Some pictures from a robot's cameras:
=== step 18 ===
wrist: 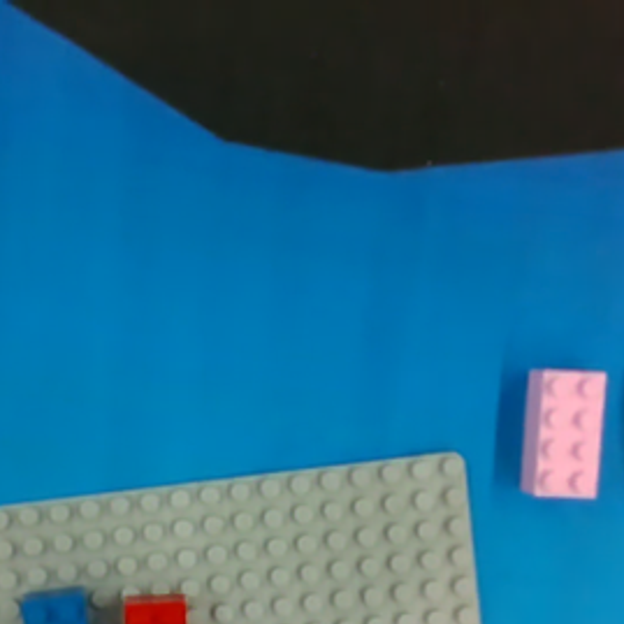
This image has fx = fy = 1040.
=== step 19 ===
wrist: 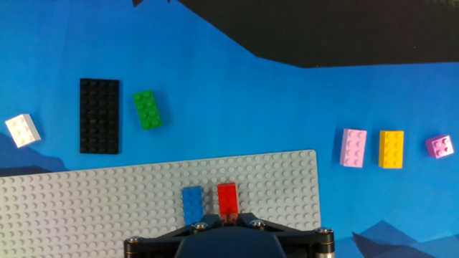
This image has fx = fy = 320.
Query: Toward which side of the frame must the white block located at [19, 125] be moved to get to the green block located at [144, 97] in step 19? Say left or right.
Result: Right
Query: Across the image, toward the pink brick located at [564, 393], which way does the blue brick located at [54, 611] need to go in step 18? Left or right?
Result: Right
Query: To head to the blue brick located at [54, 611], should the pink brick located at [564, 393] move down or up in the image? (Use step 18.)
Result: Down
